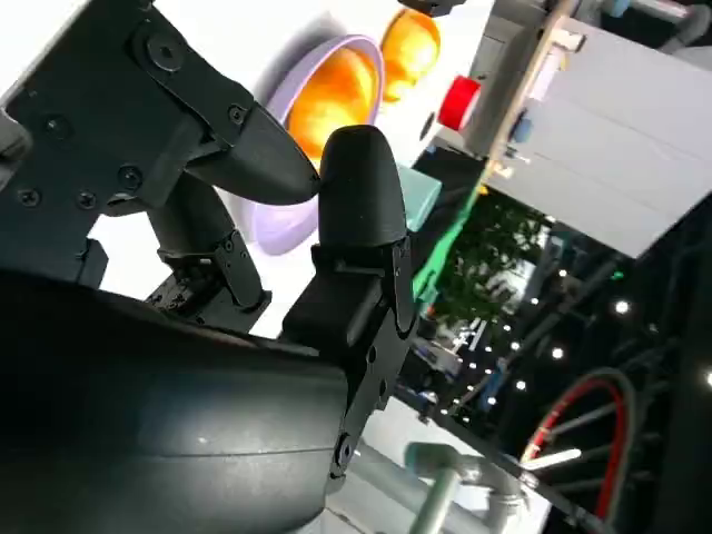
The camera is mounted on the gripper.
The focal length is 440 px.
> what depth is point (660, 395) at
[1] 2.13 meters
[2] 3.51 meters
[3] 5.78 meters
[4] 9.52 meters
2
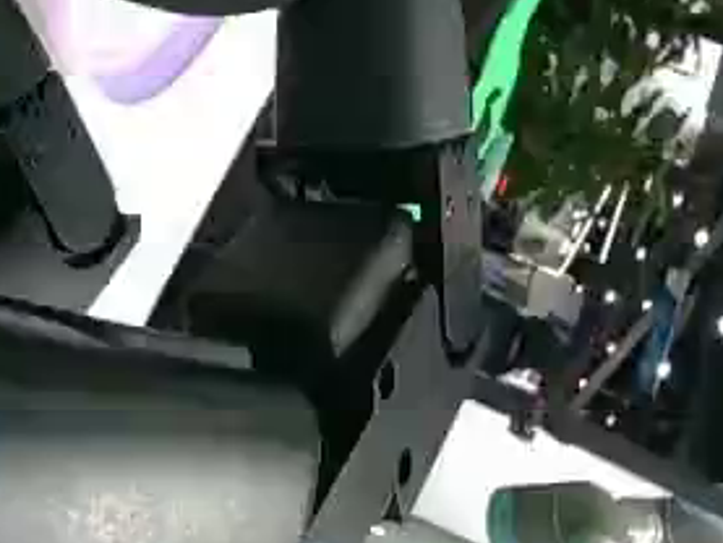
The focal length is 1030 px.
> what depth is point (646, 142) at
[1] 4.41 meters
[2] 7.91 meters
1
